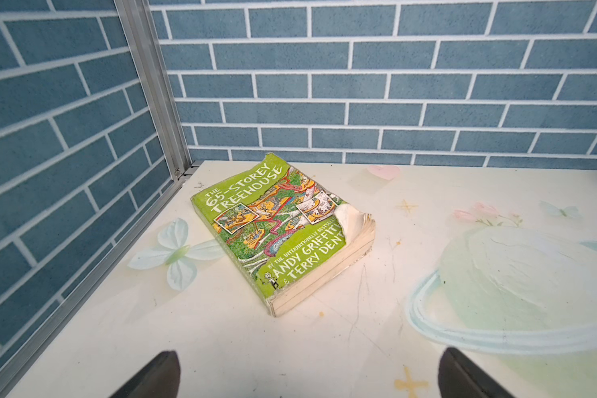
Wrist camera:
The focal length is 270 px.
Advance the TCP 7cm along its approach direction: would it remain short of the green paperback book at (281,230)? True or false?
true
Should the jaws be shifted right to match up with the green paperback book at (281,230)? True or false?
false
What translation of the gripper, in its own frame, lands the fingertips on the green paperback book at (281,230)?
left: 2.7cm, down: 6.5cm, forward: 17.4cm
